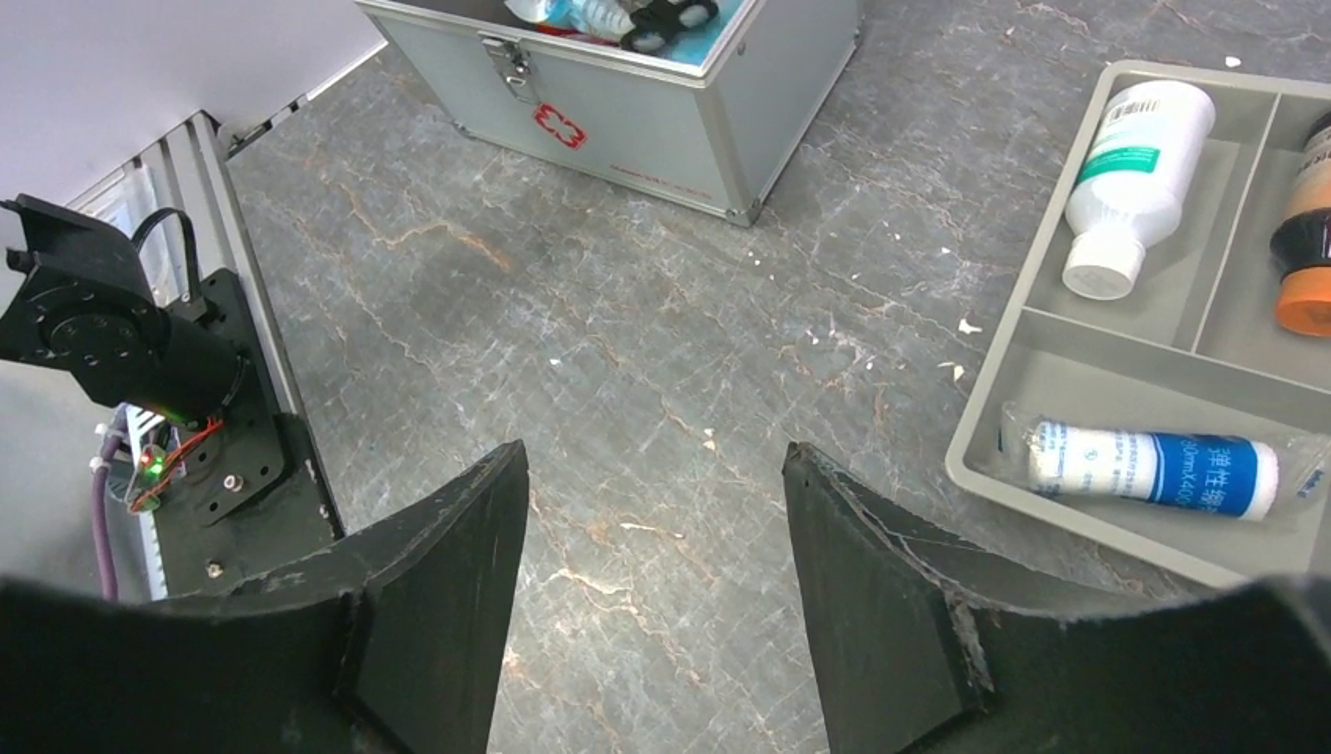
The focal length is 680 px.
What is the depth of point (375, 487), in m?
0.408
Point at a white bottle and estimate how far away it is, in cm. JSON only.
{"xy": [1138, 181], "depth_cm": 29.7}
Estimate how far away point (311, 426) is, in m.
0.440
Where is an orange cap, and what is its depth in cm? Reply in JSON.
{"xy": [1306, 303], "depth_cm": 27.5}
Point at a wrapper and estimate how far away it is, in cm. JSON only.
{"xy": [1155, 468], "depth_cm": 26.5}
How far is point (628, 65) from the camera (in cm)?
31.6
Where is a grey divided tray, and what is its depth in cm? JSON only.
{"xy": [1005, 393], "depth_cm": 32.3}
